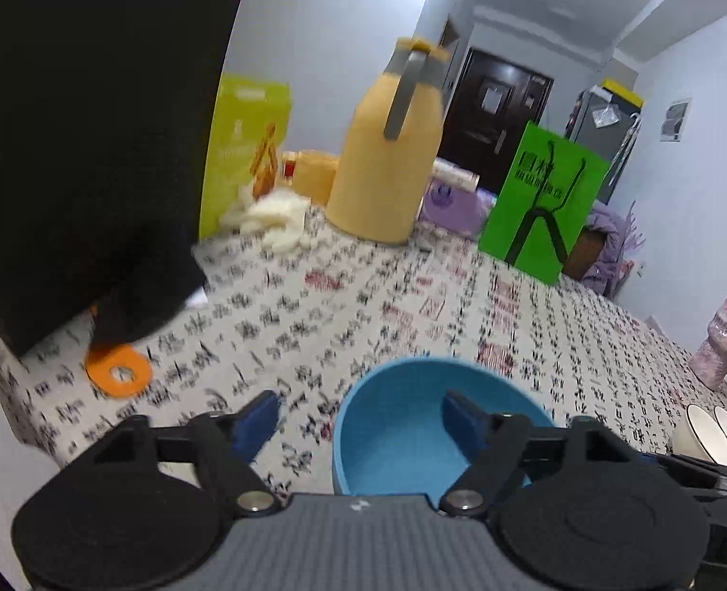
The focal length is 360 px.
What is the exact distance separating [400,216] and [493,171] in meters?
4.577

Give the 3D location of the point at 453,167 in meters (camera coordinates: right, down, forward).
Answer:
(0.184, -0.261, 0.684)

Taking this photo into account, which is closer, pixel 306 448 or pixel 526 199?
pixel 306 448

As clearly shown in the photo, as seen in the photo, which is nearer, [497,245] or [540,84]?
[497,245]

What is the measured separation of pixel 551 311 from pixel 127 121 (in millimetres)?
620

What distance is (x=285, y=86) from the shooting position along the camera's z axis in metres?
0.478

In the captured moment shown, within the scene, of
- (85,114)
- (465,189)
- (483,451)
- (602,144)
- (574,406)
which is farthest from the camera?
(602,144)

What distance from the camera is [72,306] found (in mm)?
234

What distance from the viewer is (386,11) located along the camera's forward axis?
7.241 feet

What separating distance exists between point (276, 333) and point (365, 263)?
0.655 ft

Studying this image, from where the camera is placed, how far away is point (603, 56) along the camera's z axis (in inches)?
114.17

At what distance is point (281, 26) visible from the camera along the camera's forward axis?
8.199 feet

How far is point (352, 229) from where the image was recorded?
53.7 centimetres

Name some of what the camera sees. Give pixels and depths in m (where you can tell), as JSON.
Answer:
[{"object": "patterned tablecloth", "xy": [411, 306], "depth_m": 0.421}, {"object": "blue bowl", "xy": [425, 421], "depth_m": 0.227}, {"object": "orange ring", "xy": [119, 371]}]

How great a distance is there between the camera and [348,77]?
100.78 inches

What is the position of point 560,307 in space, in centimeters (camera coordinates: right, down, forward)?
(35.0, 1.9, 56.8)

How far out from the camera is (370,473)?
0.201 metres

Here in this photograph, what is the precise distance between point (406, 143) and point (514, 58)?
480.9cm
